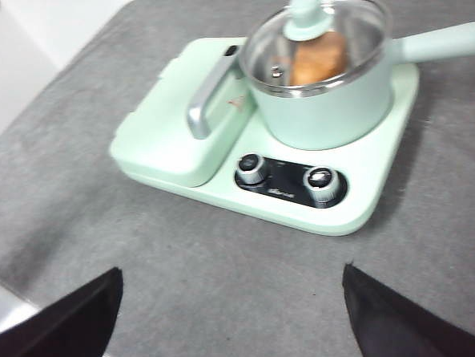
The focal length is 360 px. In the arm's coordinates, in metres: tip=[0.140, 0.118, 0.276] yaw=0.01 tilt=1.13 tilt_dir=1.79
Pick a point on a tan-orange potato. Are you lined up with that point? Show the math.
Tan-orange potato: pixel (320, 60)
Going straight down, the gripper lands: below the picture
Offset right in the picture ≈ 0.048 m
Offset up in the picture ≈ 0.287 m
Picture right, in the arm's axes = (cos(yaw), sin(yaw)) = (cos(0.01), sin(0.01)) = (1.000, 0.010)
Picture up, in the arm's axes = (-sin(yaw), cos(yaw)) = (-0.010, 1.000)
Move = offset right × picture right + offset up × picture up = 0.048 × (1.000, 0.010) + 0.287 × (-0.010, 1.000) = (0.045, 0.287) m
Goal = tip + move = (0.140, 0.118) + (0.045, 0.287) = (0.185, 0.405) m
Distance to move = √(0.045² + 0.287²) = 0.291 m
Lined up (within 0.02 m)? 0.291 ≥ 0.02, so no
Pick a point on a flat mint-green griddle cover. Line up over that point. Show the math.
Flat mint-green griddle cover: pixel (174, 129)
Going straight down, the gripper lands: below the picture
Offset right in the picture ≈ -0.146 m
Offset up in the picture ≈ 0.307 m
Picture right, in the arm's axes = (cos(yaw), sin(yaw)) = (cos(0.01), sin(0.01)) = (1.000, 0.010)
Picture up, in the arm's axes = (-sin(yaw), cos(yaw)) = (-0.010, 1.000)
Move = offset right × picture right + offset up × picture up = -0.146 × (1.000, 0.010) + 0.307 × (-0.010, 1.000) = (-0.149, 0.306) m
Goal = tip + move = (0.140, 0.118) + (-0.149, 0.306) = (-0.009, 0.424) m
Distance to move = √((-0.149)² + 0.306²) = 0.340 m
Lined up before the move (within 0.02 m)? 0.340 ≥ 0.02, so no
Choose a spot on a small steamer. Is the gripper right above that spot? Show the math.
Small steamer: pixel (330, 108)
Going straight down, the gripper lands: below the picture
Offset right in the picture ≈ 0.046 m
Offset up in the picture ≈ 0.237 m
Picture right, in the arm's axes = (cos(yaw), sin(yaw)) = (cos(0.01), sin(0.01)) = (1.000, 0.010)
Picture up, in the arm's axes = (-sin(yaw), cos(yaw)) = (-0.010, 1.000)
Move = offset right × picture right + offset up × picture up = 0.046 × (1.000, 0.010) + 0.237 × (-0.010, 1.000) = (0.044, 0.237) m
Goal = tip + move = (0.140, 0.118) + (0.044, 0.237) = (0.184, 0.355) m
Distance to move = √(0.044² + 0.237²) = 0.241 m
Lined up (within 0.02 m)? 0.241 ≥ 0.02, so no
